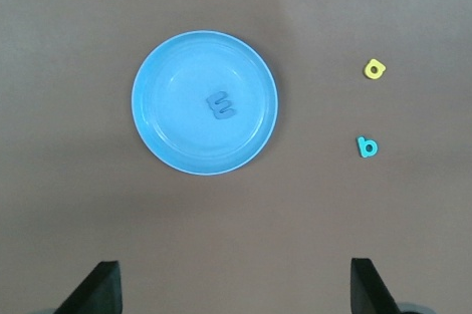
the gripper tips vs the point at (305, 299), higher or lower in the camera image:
Higher.
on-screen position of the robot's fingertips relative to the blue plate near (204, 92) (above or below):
Below.
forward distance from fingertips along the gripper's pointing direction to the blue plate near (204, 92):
388 mm.
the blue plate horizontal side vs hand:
Left.
